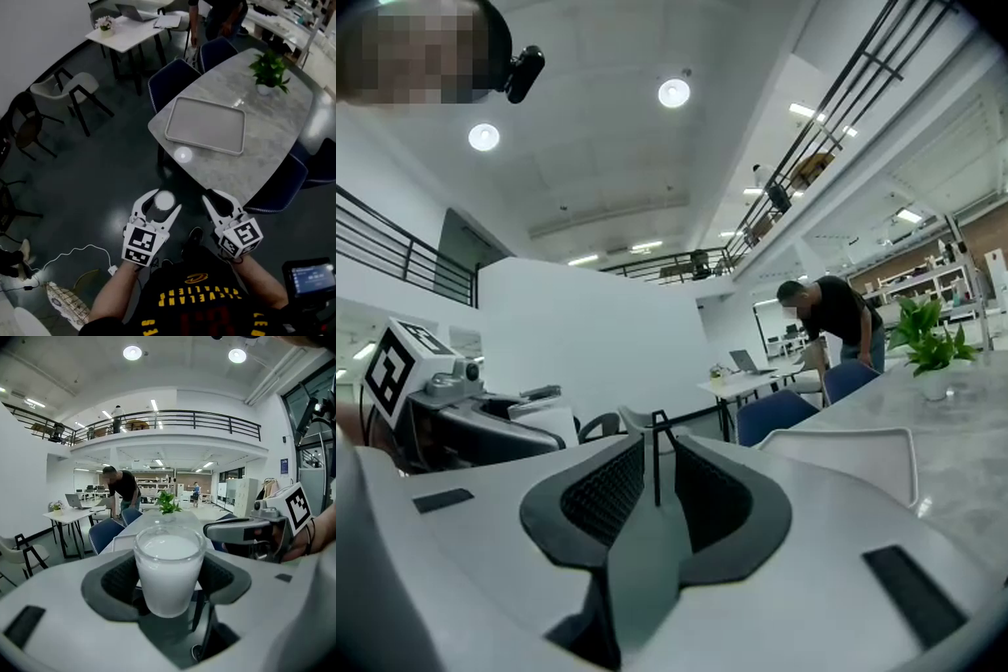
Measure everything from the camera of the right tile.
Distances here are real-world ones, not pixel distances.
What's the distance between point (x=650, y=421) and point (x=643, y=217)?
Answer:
632 centimetres
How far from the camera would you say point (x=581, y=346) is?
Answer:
281 centimetres
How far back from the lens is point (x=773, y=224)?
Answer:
345 centimetres
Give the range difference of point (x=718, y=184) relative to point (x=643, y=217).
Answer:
-159 centimetres
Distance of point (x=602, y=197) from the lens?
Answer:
482 centimetres
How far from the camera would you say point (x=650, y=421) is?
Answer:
169 centimetres
